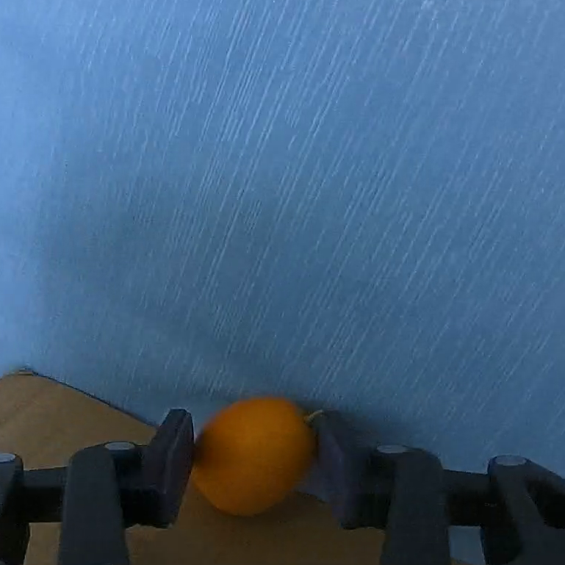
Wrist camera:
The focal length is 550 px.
the small orange fruit near (255, 451) range from camera - 12.5cm
camera range to the blue cloth near (418, 130) - 10.9cm
the small orange fruit near (255, 451) width, estimated - 3.2cm
